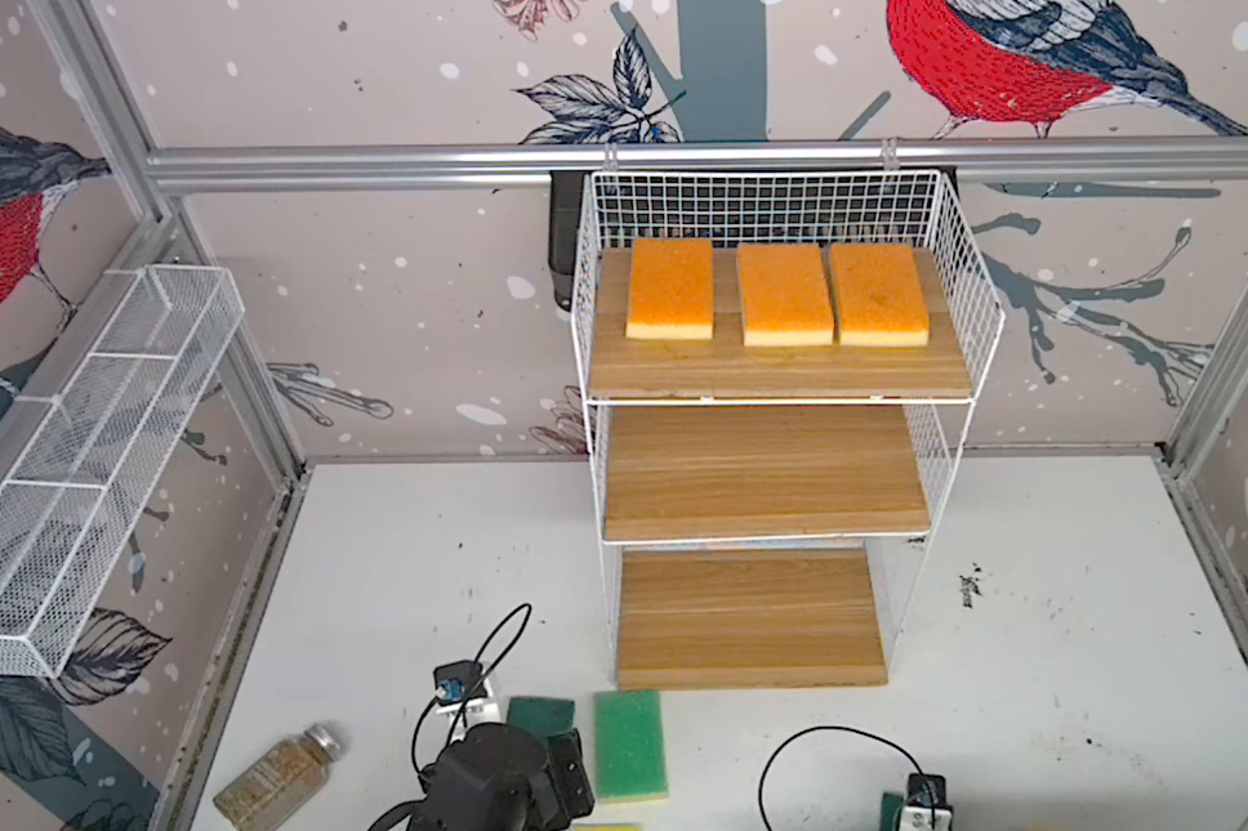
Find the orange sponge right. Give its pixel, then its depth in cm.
(879, 299), 74.7 cm
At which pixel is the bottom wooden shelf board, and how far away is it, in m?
(689, 620), 1.060 m
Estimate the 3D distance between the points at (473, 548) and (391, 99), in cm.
50.0
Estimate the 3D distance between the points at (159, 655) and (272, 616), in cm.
12.8
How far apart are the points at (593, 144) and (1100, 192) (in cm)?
53.9
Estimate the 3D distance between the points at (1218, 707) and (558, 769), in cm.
72.1
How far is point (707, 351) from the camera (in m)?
0.739
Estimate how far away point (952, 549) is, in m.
1.128
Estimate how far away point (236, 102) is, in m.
0.912
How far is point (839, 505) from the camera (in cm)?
84.7
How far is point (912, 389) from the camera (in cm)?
71.0
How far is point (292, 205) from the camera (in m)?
1.014
